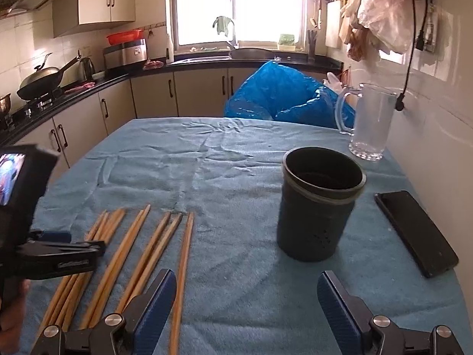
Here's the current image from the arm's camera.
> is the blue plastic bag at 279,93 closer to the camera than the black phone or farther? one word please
farther
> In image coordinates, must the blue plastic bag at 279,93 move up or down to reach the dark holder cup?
down
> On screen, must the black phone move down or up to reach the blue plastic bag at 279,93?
up
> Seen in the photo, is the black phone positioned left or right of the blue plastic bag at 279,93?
right
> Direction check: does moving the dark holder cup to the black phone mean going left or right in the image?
right
